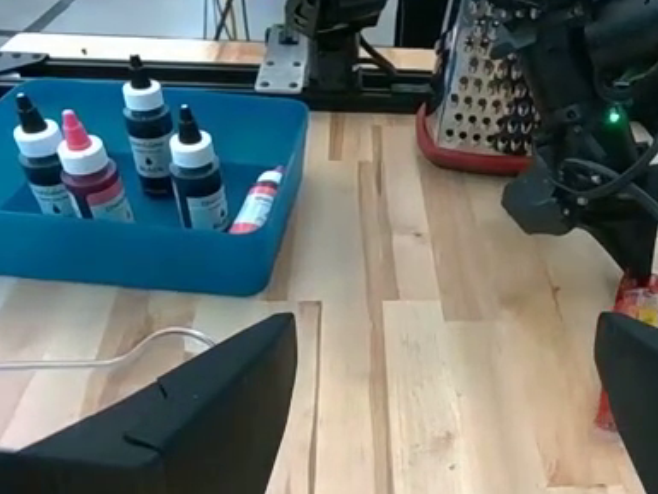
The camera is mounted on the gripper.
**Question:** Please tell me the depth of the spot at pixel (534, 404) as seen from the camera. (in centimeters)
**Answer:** 33.7cm from the camera.

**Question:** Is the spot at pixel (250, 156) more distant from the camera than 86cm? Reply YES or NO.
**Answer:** NO

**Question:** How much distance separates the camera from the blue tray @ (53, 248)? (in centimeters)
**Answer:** That's 39.5cm.

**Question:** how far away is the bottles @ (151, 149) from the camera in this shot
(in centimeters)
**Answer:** It's about 45.8cm away.

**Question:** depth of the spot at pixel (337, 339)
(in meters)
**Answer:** 0.380m.

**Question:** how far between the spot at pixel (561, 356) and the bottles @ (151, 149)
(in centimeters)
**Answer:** About 34.8cm apart.

